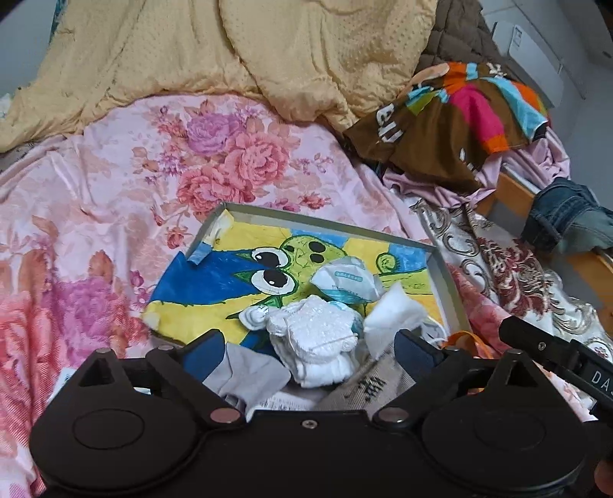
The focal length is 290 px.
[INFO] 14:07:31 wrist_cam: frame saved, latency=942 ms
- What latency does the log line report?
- 942 ms
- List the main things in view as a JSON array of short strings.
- ["tray with a cartoon lining", "white cloth", "small packets", "grey cloth", "pink floral sheet", "tan quilt", "multicoloured blanket", "blue jeans", "black gripper"]
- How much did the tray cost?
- The photo can't show what the tray cost.
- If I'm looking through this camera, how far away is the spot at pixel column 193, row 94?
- The camera is 556 mm from the spot at pixel column 193, row 94.
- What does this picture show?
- A black gripper is held over a bed, in front of a tray filled with cloths and small packets, with rumpled bedding and clothes around it.
